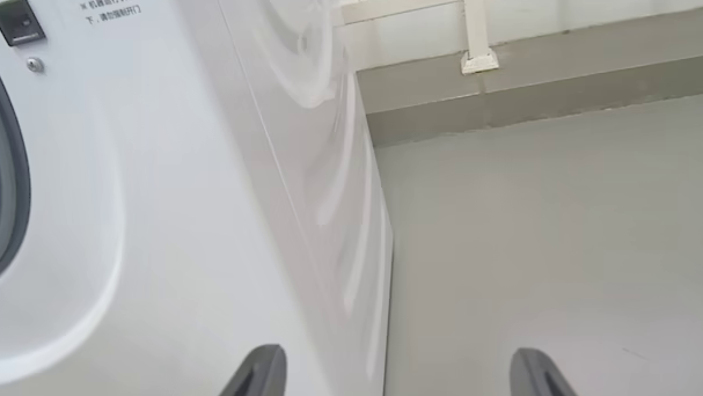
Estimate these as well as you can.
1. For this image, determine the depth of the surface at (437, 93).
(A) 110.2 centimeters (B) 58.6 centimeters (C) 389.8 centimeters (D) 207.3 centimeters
(A) 110.2 centimeters
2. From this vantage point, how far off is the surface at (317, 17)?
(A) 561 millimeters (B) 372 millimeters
(A) 561 millimeters
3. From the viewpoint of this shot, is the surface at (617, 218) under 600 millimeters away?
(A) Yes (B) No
(B) No
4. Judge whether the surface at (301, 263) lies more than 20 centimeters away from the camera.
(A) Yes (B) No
(A) Yes
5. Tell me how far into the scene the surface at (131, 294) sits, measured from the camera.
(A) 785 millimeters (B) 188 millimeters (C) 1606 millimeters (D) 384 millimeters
(D) 384 millimeters
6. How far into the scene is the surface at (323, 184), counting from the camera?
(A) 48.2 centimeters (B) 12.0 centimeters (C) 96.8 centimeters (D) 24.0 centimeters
(A) 48.2 centimeters
